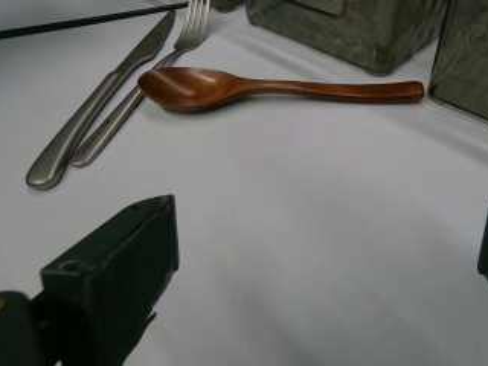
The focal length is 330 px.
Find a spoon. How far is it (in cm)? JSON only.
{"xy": [188, 89], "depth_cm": 21.1}
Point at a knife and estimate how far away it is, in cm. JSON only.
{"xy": [48, 166], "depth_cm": 19.1}
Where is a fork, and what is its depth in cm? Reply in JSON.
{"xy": [195, 19], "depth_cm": 30.3}
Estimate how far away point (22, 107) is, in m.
0.243
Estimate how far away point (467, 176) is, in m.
0.163
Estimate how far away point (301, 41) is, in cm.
25.8
